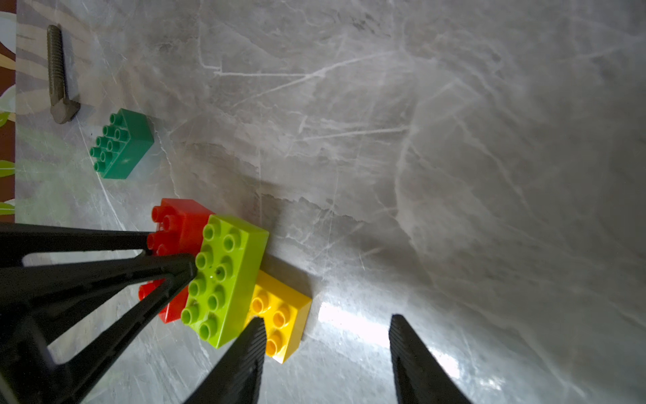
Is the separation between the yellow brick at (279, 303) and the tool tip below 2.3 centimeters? No
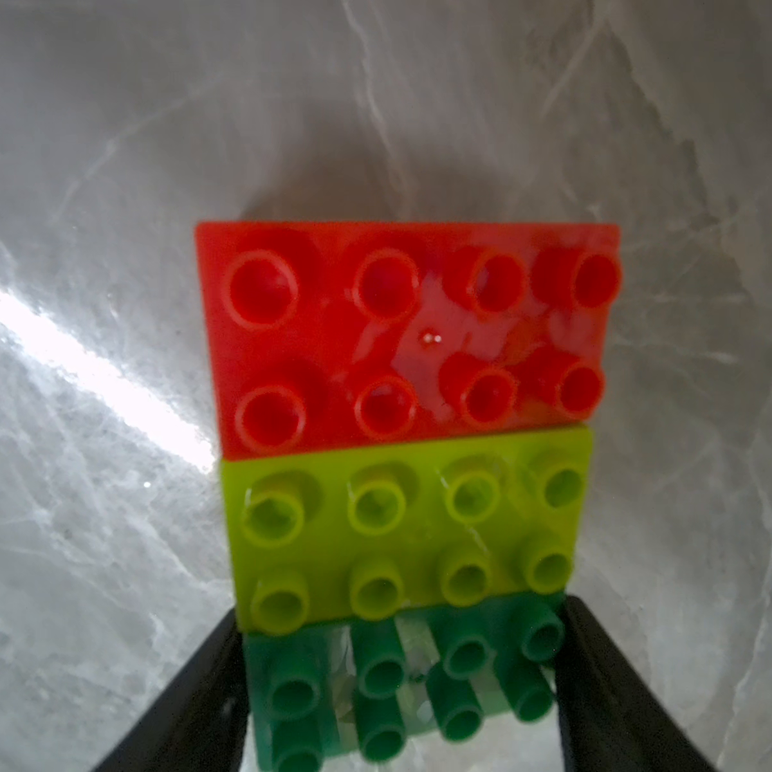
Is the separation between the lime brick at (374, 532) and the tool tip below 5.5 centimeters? Yes
